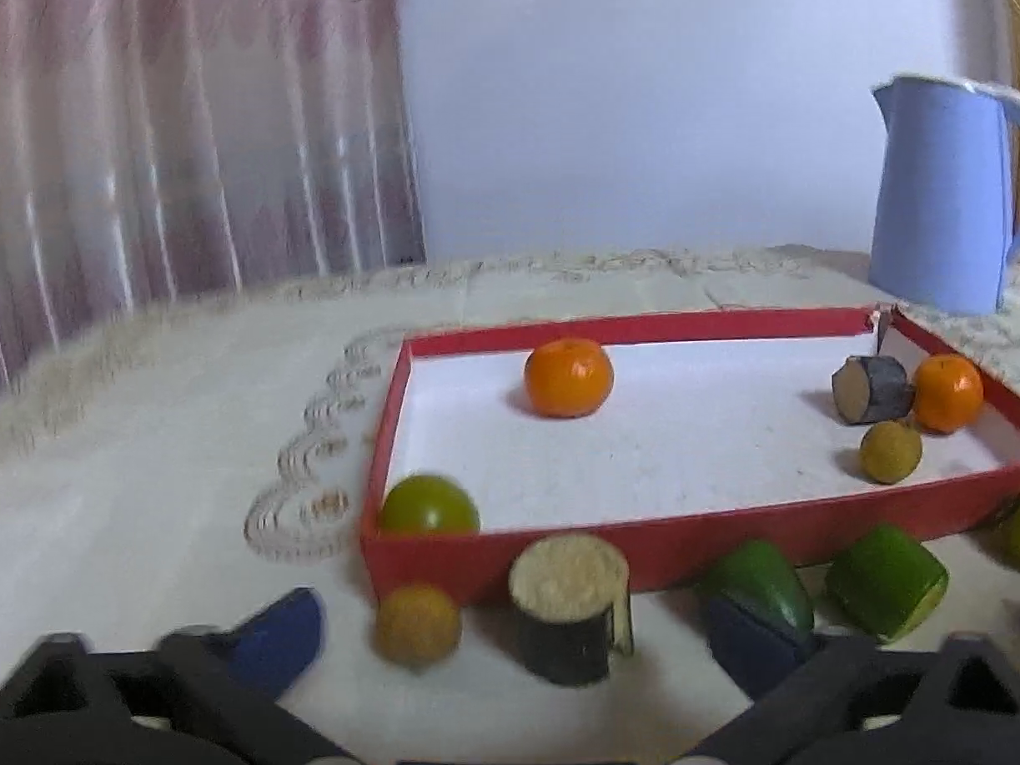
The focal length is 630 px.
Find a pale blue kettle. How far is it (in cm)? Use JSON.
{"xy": [944, 244], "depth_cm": 47.2}
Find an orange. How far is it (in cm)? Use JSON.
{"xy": [569, 375], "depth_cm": 30.7}
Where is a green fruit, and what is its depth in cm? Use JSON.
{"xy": [420, 504], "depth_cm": 20.9}
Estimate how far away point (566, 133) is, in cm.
115.1
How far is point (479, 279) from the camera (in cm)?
59.1
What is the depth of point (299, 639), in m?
0.129
